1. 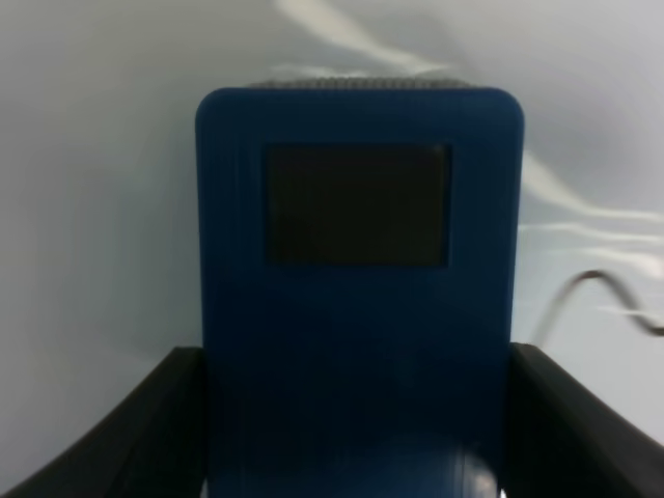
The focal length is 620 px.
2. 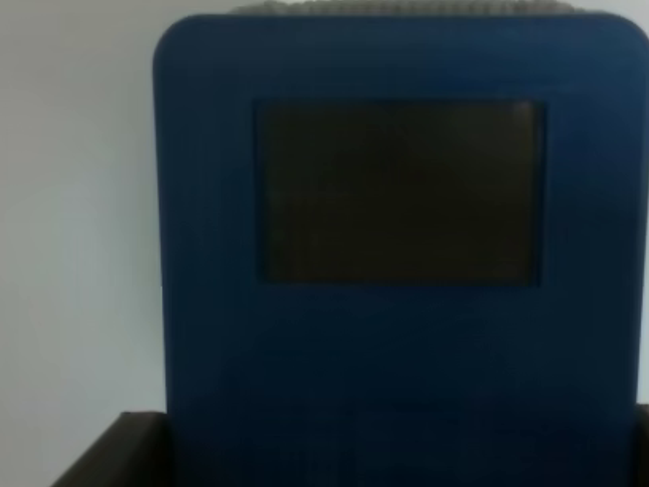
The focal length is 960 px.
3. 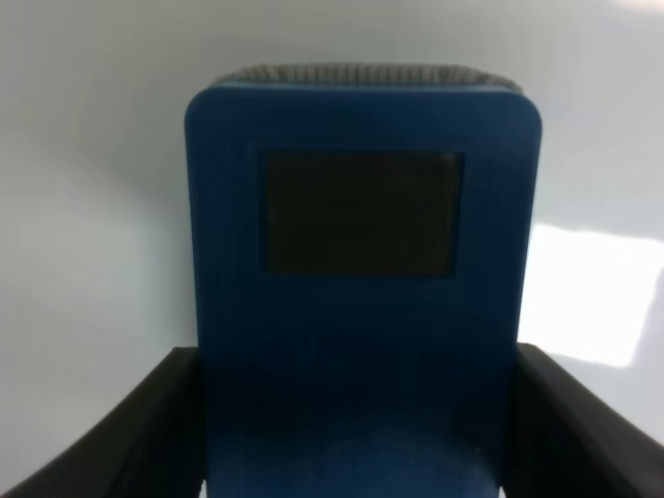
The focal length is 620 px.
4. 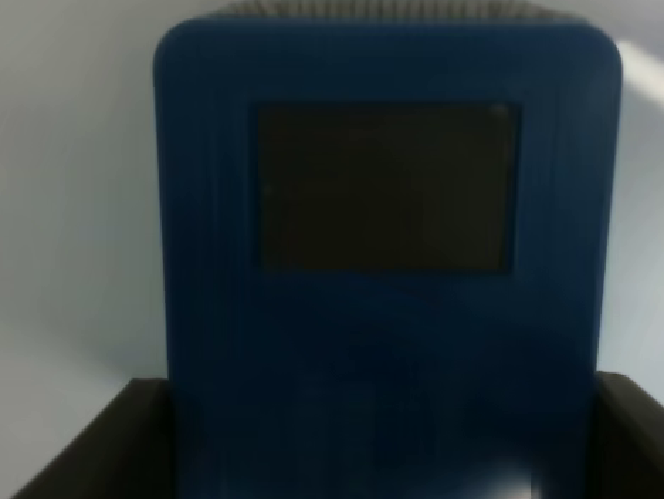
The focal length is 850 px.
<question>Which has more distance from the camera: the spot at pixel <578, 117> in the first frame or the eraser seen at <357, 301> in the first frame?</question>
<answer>The spot at pixel <578, 117> in the first frame</answer>
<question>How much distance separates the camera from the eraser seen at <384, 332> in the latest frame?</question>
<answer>10.5cm</answer>
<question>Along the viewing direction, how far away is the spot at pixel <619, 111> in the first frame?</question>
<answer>13.2cm</answer>
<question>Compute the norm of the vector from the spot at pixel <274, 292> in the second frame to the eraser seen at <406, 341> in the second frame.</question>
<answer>1.5cm</answer>
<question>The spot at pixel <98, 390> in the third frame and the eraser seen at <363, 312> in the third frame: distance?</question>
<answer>11.0cm</answer>
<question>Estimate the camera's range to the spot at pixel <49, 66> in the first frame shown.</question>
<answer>13.2cm</answer>
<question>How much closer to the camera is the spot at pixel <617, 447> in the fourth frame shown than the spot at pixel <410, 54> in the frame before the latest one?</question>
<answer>5.3cm</answer>
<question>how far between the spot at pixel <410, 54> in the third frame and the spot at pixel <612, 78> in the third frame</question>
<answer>4.9cm</answer>
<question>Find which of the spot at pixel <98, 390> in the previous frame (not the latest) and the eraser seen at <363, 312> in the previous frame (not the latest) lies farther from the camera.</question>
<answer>The spot at pixel <98, 390> in the previous frame (not the latest)</answer>
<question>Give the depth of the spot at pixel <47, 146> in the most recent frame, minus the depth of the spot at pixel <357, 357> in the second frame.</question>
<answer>2.6cm</answer>
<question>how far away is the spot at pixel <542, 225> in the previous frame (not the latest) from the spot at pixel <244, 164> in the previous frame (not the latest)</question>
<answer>9.5cm</answer>
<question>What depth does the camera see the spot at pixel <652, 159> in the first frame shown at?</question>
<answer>13.3cm</answer>
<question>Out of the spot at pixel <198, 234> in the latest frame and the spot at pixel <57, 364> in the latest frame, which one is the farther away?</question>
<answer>The spot at pixel <57, 364> in the latest frame</answer>
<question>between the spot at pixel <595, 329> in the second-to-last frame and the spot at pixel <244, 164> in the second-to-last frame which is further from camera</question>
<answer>The spot at pixel <595, 329> in the second-to-last frame</answer>
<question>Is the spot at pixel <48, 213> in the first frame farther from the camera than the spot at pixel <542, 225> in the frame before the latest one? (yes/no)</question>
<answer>No</answer>
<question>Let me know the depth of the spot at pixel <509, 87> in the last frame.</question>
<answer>9.8cm</answer>
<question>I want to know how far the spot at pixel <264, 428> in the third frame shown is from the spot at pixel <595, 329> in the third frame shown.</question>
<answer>10.4cm</answer>
